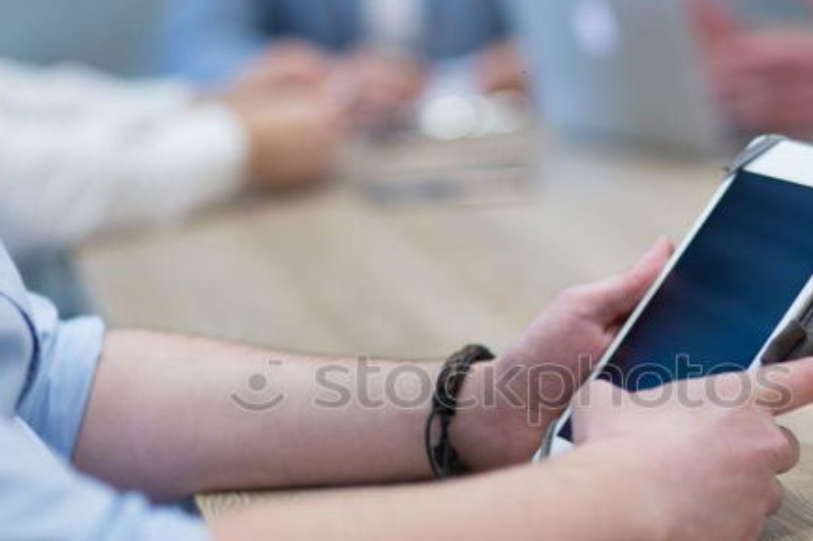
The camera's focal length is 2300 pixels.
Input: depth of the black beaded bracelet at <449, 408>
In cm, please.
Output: 130.0 cm.
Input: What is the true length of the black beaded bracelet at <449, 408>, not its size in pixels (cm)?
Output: 7.4 cm.
